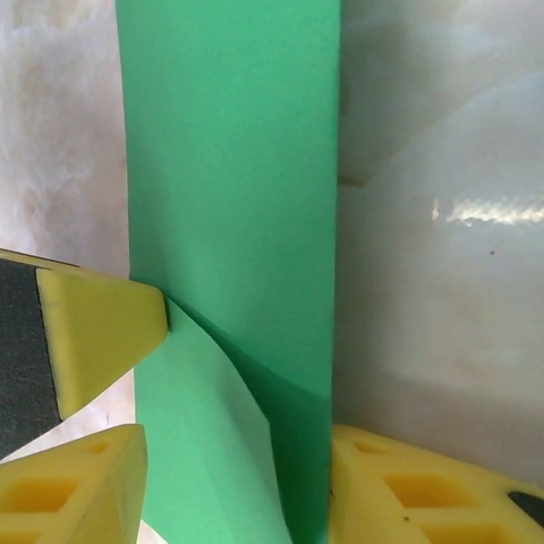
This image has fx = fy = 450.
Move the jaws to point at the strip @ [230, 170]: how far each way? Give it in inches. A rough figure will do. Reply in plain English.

0 in left and 2 in up should do it.

